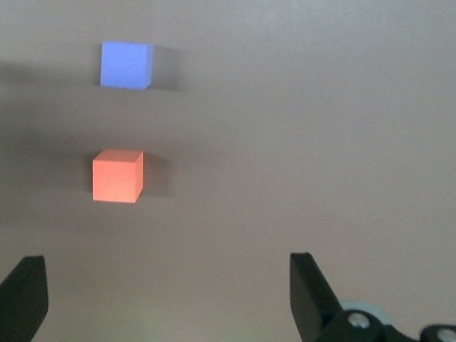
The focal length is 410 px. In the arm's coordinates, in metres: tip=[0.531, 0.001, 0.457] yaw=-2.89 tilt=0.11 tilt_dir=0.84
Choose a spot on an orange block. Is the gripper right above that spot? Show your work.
Orange block: at (119, 168)
Where the gripper would land: (213, 96)
Error right in the image ≈ -0.131 m
Error up in the image ≈ -0.093 m
Image right, in the arm's axes = (cos(yaw), sin(yaw)) = (cos(-2.89), sin(-2.89)) = (-0.969, -0.249)
Image up, in the arm's axes = (-sin(yaw), cos(yaw)) = (0.249, -0.969)
Move = error right · image right + error up · image up = -0.131 · (-0.969, -0.249) + (-0.093) · (0.249, -0.969) = (0.104, 0.123) m
Goal = tip + move = (0.531, 0.001) + (0.104, 0.123) = (0.635, 0.124) m
Length of the move = √(0.104² + 0.123²) = 0.161 m
Lined up (within 0.02 m)? 0.161 ≥ 0.02, so no
